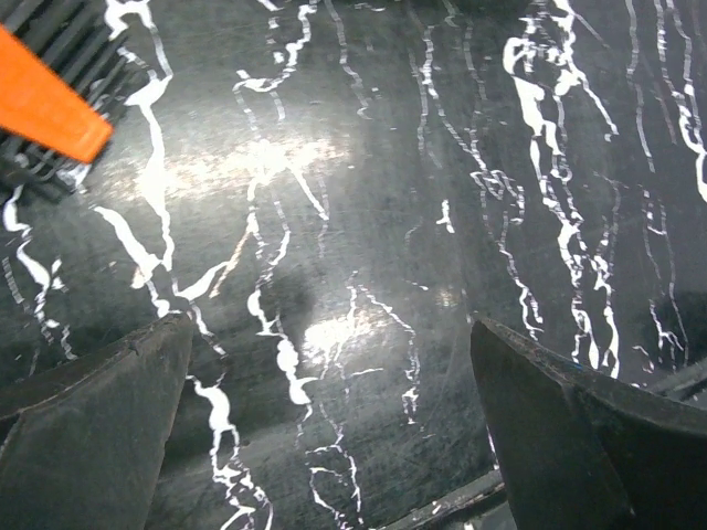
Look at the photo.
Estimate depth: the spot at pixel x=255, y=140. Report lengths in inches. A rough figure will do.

Approximately 8 in

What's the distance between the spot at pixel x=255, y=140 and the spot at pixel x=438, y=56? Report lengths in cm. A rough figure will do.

Approximately 10 cm

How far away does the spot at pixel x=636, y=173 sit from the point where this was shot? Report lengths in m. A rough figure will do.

Approximately 0.29 m

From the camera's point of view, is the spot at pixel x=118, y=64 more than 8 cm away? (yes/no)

Yes

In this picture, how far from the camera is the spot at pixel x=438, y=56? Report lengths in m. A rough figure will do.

Approximately 0.23 m

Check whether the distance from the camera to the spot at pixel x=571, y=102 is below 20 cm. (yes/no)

No

